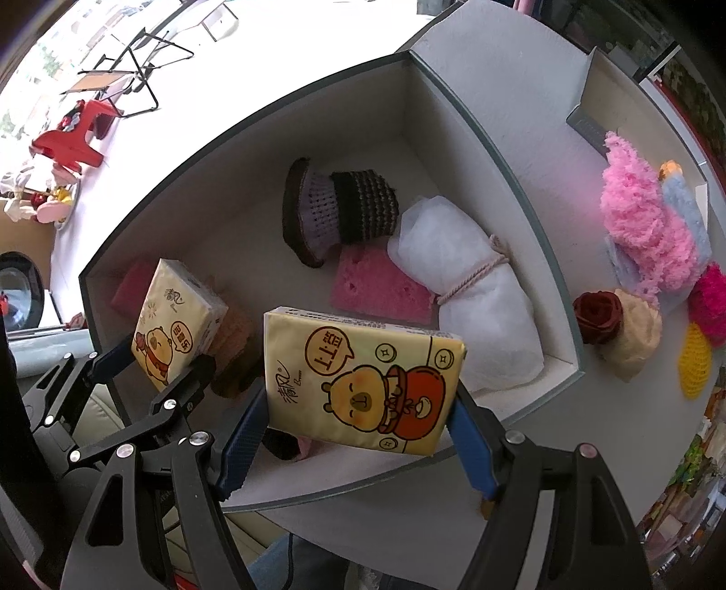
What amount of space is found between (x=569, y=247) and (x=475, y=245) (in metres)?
0.137

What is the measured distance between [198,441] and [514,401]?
0.455 ft

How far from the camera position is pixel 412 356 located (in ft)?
0.307

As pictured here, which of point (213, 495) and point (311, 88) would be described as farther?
point (311, 88)

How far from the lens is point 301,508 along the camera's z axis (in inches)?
8.77

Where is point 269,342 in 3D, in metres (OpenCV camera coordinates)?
(-0.032, 0.012, 0.100)

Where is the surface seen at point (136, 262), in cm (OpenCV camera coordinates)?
(-17.6, -3.8, 17.0)

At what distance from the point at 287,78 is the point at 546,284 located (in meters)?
0.309

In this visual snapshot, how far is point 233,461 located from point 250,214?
0.648 feet

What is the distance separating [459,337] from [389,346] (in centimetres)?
2.5

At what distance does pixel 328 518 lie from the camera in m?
0.220

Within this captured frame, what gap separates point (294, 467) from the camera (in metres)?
0.164

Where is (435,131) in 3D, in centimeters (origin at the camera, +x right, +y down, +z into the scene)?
(4.8, -10.9, 14.1)

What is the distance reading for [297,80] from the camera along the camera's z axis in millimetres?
217

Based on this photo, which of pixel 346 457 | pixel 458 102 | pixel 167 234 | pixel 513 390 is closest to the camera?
pixel 458 102

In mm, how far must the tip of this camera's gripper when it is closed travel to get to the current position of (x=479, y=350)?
66

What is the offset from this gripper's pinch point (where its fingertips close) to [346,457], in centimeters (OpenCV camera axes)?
(-0.7, 5.2, 2.2)

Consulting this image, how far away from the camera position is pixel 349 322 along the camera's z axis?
0.100 metres

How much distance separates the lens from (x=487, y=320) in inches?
5.17

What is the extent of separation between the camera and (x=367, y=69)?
11.2 centimetres

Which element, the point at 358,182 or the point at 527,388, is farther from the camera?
the point at 358,182

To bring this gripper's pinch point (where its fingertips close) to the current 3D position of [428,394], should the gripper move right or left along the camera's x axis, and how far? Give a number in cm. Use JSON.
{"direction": "right", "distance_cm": 2.4}

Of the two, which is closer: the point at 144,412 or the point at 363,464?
the point at 363,464

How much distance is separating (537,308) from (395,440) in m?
0.108

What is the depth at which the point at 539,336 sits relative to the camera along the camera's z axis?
14.2 cm

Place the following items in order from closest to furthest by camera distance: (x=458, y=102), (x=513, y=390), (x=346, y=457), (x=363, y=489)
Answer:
(x=458, y=102)
(x=513, y=390)
(x=346, y=457)
(x=363, y=489)

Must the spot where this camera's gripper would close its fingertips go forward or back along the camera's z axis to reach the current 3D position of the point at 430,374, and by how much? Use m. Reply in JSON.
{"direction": "back", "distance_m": 0.036}
